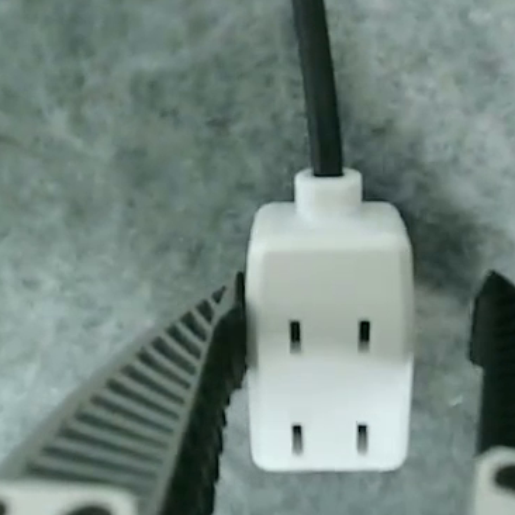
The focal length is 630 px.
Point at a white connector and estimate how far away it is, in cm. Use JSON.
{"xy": [329, 258], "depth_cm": 10.3}
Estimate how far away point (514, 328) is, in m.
0.103
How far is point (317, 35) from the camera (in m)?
0.114
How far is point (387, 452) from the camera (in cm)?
11.3
